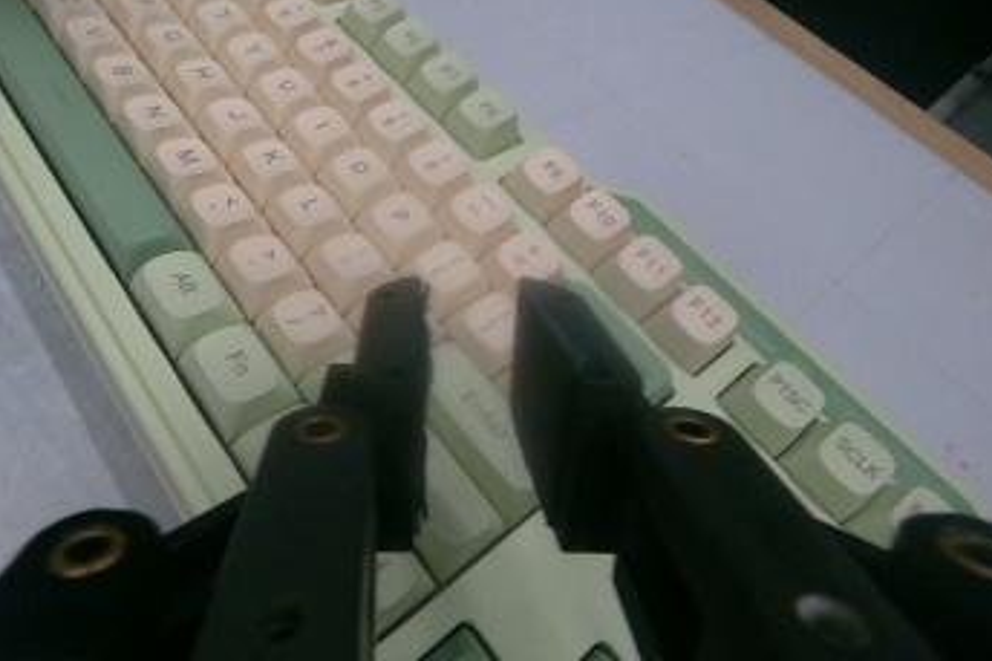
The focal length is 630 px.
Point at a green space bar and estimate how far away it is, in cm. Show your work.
Location: (125, 215)
Endpoints: (36, 140), (94, 102)
Size in the image = √((94 - 36)² + (140 - 102)²) = 69 px
Actual size ≈ 1.7 cm
Distance = focal length × actual size / size in the image = 630 × 1.7 / 69 = 15.5 cm
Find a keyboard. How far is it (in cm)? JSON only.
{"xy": [252, 151], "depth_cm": 16.5}
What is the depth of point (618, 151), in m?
0.258
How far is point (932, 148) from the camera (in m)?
0.349
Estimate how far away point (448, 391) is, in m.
0.137
